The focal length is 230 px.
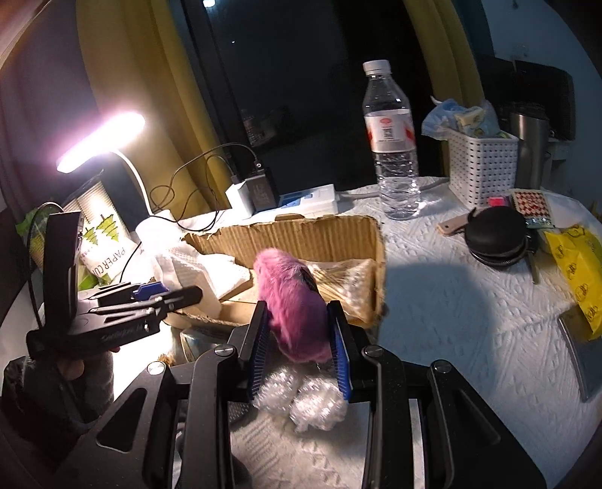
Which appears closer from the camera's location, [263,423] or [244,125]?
[263,423]

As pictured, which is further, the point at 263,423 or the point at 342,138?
the point at 342,138

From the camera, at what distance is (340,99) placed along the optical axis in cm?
67.6

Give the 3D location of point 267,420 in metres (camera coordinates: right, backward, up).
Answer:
(-0.025, -0.152, -0.145)

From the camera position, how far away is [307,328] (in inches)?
4.01

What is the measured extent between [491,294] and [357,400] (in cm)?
20.6

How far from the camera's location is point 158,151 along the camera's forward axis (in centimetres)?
48.3

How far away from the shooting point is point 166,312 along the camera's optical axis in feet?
0.54

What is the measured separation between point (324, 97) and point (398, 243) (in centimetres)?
63.8

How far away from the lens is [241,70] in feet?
1.93

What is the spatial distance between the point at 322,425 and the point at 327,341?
7.1cm

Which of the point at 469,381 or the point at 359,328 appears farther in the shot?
the point at 469,381

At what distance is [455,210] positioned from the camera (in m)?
0.29

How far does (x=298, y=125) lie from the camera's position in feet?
2.36

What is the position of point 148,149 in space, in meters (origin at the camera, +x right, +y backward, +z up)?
(-0.379, -0.463, 0.247)

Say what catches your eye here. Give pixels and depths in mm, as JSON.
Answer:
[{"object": "pink fuzzy toy", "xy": [293, 300], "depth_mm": 106}, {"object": "black round case", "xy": [496, 241], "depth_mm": 176}]

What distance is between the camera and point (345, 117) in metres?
0.71

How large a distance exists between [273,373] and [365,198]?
12.92 inches
